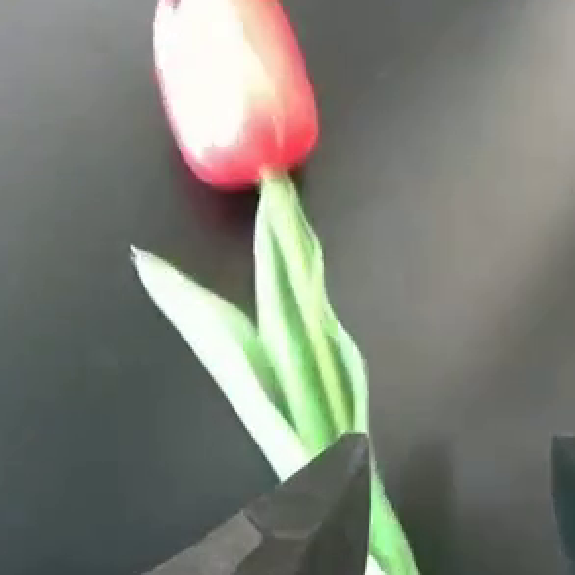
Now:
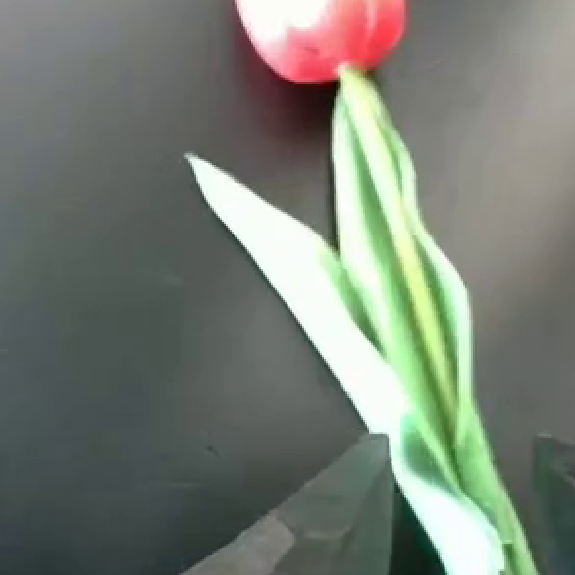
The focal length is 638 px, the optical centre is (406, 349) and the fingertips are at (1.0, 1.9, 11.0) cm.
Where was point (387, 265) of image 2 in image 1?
[298, 341]
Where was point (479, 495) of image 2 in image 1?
[377, 545]
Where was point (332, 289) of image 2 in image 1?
[249, 367]
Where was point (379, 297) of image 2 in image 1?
[290, 371]
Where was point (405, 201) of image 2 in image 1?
[313, 281]
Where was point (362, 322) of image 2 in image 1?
[275, 396]
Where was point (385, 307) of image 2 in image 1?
[296, 380]
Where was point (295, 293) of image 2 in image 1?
[221, 371]
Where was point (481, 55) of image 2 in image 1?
[403, 152]
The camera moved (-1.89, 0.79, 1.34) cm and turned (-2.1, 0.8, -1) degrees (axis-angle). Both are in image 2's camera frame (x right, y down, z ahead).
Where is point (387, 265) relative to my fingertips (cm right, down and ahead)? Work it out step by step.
In image 1: (298, 341)
Lens distortion: small
With the camera's turn undone = (298, 341) rotated by (2.1, -0.8, 1) degrees = (289, 316)
Shift in x = 289 - 387 = -98 px
Pixels from centre = 289 - 406 = -117 px
Depth = (focal length * move right - pixels from centre * move ahead) / shift = (638 * (-1.89) - (-117) * 1.34) / (-98) = (-1205.82 - (-156.78)) / (-98) = -1049.04 / (-98) = 10.7 cm
Right of the camera = (x - centre x) * depth / focal length = (387 - 406) * 10.7 / 638 = -0.3 cm
Down from the camera = (y - centre y) * depth / focal length = (265 - 349) * 10.7 / 638 = -1.4 cm
From the fingertips = (right, down, depth) - fingertips = (-0.3, -1.4, 10.7) - (1.0, 1.9, 11.0) = (-1.3, -3.3, -0.3) cm
Would the fingertips close on that exact spot? no
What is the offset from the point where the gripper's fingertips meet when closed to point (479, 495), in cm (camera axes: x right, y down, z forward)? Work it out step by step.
In image 1: (377, 545)
Lens distortion: small
With the camera's turn undone = (377, 545) rotated by (2.1, -0.8, 1) degrees = (365, 519)
Shift in x = 365 - 479 = -114 px
Pixels from centre = 365 - 406 = -41 px
Depth = (focal length * move right - pixels from centre * move ahead) / shift = (638 * (-1.89) - (-41) * 1.34) / (-114) = (-1205.82 - (-54.94)) / (-114) = -1150.88 / (-114) = 10.1 cm
Right of the camera = (x - centre x) * depth / focal length = (479 - 406) * 10.1 / 638 = 1.2 cm
Down from the camera = (y - centre y) * depth / focal length = (495 - 349) * 10.1 / 638 = 2.3 cm
From the fingertips = (right, down, depth) - fingertips = (1.2, 2.3, 10.1) - (1.0, 1.9, 11.0) = (0.2, 0.4, -0.9) cm
Would the fingertips close on that exact spot? yes
